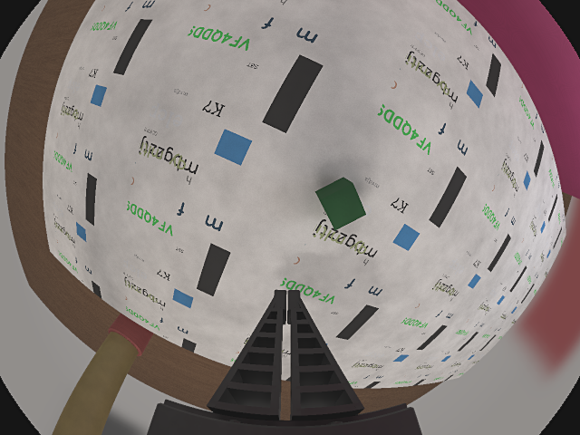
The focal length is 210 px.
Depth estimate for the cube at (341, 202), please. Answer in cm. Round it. That's 16 cm.
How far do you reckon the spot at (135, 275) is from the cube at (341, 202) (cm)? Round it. Best guess: 29 cm.
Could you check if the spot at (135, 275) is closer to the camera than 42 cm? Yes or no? Yes.
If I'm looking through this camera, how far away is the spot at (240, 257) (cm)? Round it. Maybe 21 cm.
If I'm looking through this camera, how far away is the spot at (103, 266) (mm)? It's about 225 mm away.
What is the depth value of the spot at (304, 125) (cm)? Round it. 17 cm.
